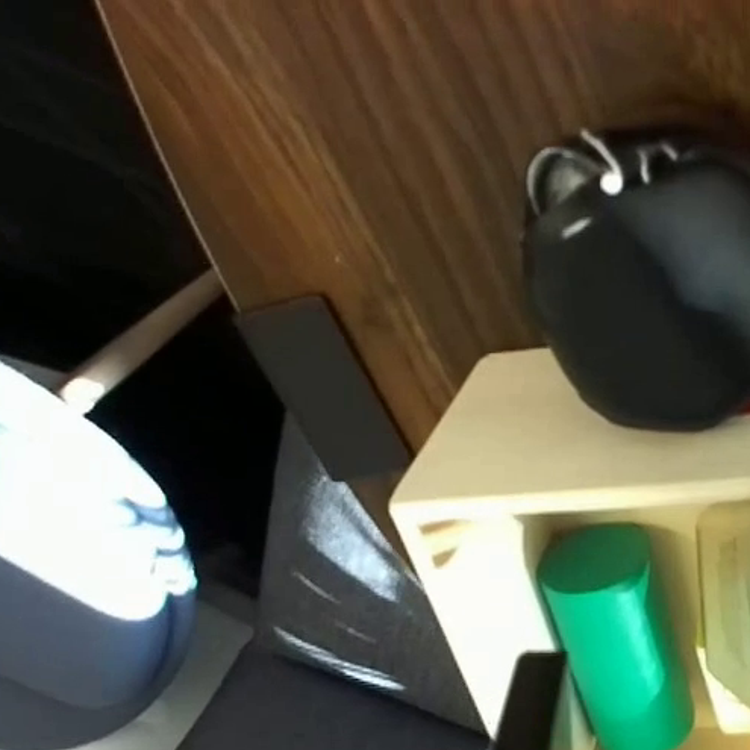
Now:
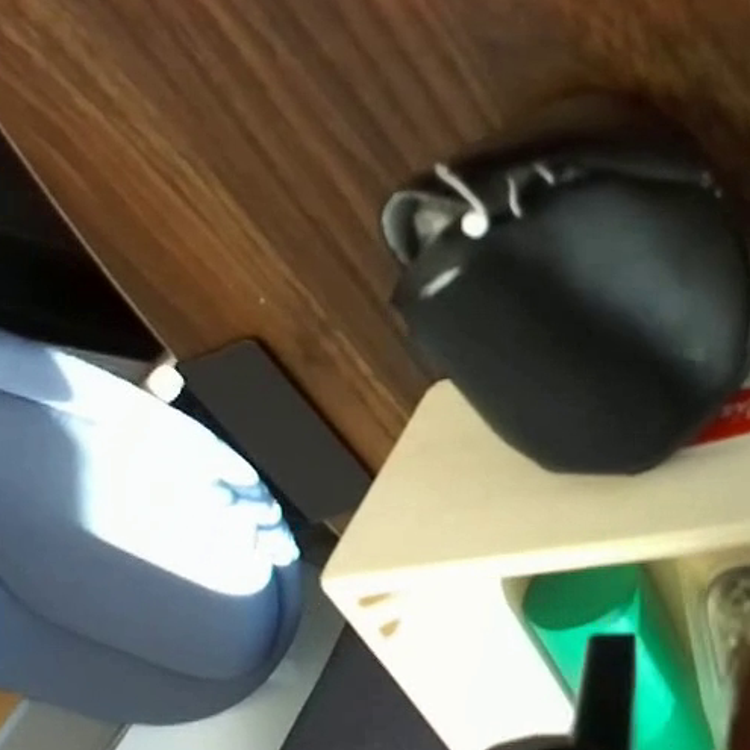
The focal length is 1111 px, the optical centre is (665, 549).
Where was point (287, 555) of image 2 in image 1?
[184, 583]
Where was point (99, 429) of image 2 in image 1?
[5, 433]
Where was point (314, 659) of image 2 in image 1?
[193, 697]
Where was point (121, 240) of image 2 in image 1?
[213, 188]
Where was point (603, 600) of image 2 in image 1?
[618, 569]
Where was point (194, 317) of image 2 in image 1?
[265, 269]
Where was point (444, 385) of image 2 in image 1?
[497, 357]
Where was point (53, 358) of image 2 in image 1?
out of view
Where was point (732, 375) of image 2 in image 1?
out of view
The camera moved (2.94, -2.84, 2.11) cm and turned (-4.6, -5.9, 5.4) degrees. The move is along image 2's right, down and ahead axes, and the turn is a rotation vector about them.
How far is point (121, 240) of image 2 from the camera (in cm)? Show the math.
Same point in image 1: (213, 188)
Lens distortion: small
Corrected for the turn = (213, 188) rotated by (4.6, 5.9, -5.4) degrees = (296, 141)
Shift in x = 296 − 121 = 175 px
Pixels from centre = 296 − 665 = -369 px
Depth = (focal length × move right − pixels from centre × move ahead) ÷ shift = (1111 × 2.94 − (-369) × 2.11) ÷ 175 = (3266.34 − (-778.59)) ÷ 175 = 4044.93 ÷ 175 = 23.1 cm
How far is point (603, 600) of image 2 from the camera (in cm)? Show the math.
Same point in image 1: (618, 569)
Lens distortion: small
Corrected for the turn = (618, 569) rotated by (4.6, 5.9, -5.4) degrees = (730, 479)
Shift in x = 730 − 603 = 127 px
Pixels from centre = 730 − 665 = 65 px
Depth = (focal length × move right − pixels from centre × move ahead) ÷ shift = (1111 × 2.94 − 65 × 2.11) ÷ 127 = (3266.34 − 137.15) ÷ 127 = 3129.19 ÷ 127 = 24.6 cm
